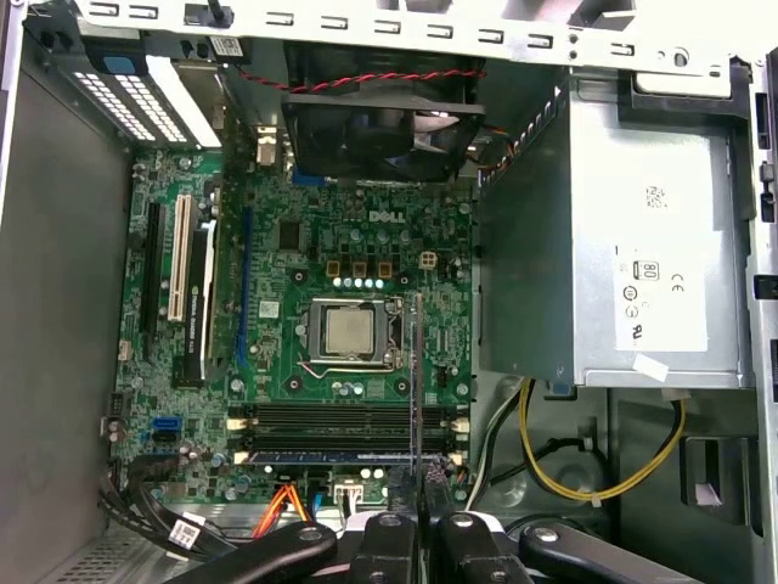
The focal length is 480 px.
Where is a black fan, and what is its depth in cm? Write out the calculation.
Position in the image: (401, 136)
Endpoints: (291, 136), (473, 136)
Span in pixels = 473 − 291 = 182 px
True span ≈ 9.6 cm
Depth = focal length × true span ÷ span in pixels = 480 × 9.6 ÷ 182 = 25.3 cm
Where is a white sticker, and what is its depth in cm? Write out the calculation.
Position in the image: (658, 280)
Endpoints: (660, 247), (660, 351)
Span in pixels = 351 − 247 = 104 px
True span ≈ 4.6 cm
Depth = focal length × true span ÷ span in pixels = 480 × 4.6 ÷ 104 = 21.2 cm
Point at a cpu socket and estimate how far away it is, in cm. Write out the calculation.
Position in the image: (355, 333)
Endpoints: (305, 333), (402, 333)
Span in pixels = 402 − 305 = 97 px
True span ≈ 6.7 cm
Depth = focal length × true span ÷ span in pixels = 480 × 6.7 ÷ 97 = 33.2 cm
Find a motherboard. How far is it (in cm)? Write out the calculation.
Position in the image: (298, 315)
Endpoints: (121, 312), (470, 323)
Span in pixels = √((470 − 121)² + (323 − 312)²) = 349 px
True span ≈ 24.3 cm
Depth = focal length × true span ÷ span in pixels = 480 × 24.3 ÷ 349 = 33.4 cm
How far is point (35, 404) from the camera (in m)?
0.247
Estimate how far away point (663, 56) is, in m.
0.210
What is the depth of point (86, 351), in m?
0.292
